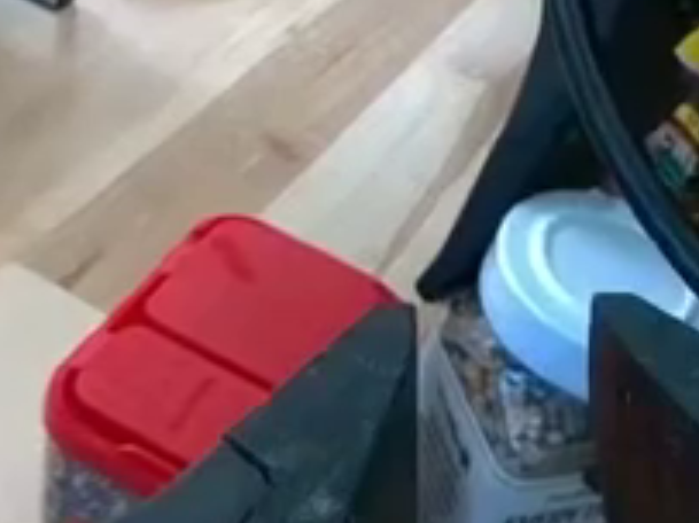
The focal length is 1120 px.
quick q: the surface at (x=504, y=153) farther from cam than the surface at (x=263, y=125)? No.
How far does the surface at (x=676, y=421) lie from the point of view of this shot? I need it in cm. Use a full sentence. The camera depth at the surface at (x=676, y=421) is 8.0 centimetres.
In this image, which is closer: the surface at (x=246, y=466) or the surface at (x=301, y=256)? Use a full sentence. Between the surface at (x=246, y=466) and the surface at (x=301, y=256), the lens is nearest to the surface at (x=246, y=466).
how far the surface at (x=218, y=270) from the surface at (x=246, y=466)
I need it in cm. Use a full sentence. The 3D distance between the surface at (x=218, y=270) and the surface at (x=246, y=466) comes to 14.9 centimetres.
